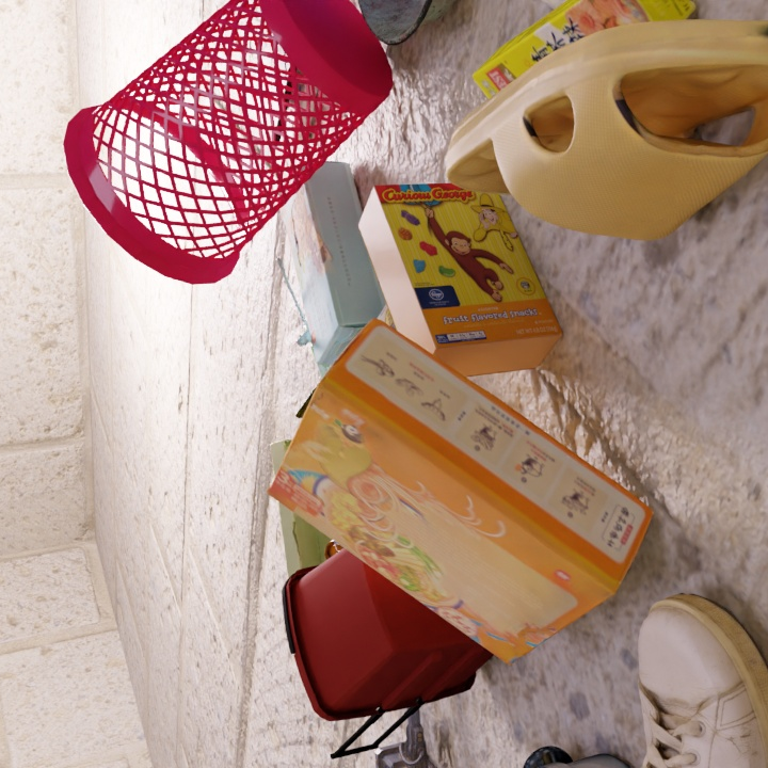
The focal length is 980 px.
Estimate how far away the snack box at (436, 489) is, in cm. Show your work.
Edges: (312, 392), (608, 599)
Actual span: about 22.0 cm
Apparent span = sqrt((608 - 312)^2 + (599 - 392)^2) = 361 px
Distance = focal length * actual span / apparent span = 980 * 22.0 / 361 = 59.7 cm
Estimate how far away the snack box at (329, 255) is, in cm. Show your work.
Edges: (331, 161), (321, 374)
Actual span: about 19.1 cm
Apparent span = sqrt((331 - 321)^2 + (374 - 161)^2) = 213 px
Distance = focal length * actual span / apparent span = 980 * 19.1 / 213 = 87.9 cm
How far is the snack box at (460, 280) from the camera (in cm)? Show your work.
Edges: (411, 184), (494, 374)
Actual span: about 13.4 cm
Apparent span = sqrt((494 - 411)^2 + (374 - 184)^2) = 207 px
Distance = focal length * actual span / apparent span = 980 * 13.4 / 207 = 63.4 cm
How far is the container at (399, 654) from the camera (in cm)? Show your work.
Edges: (296, 570), (397, 728)
Actual span: about 14.2 cm
Apparent span = sqrt((397 - 296)^2 + (728 - 570)^2) = 188 px
Distance = focal length * actual span / apparent span = 980 * 14.2 / 188 = 74.0 cm
